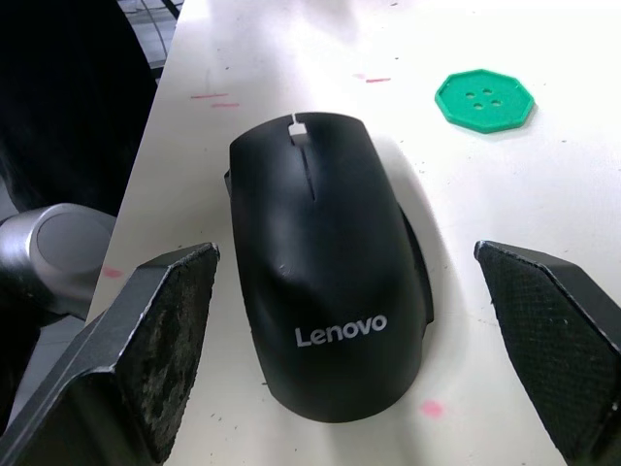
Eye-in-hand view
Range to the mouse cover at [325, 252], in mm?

117 mm

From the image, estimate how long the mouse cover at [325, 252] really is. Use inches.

4.4 in

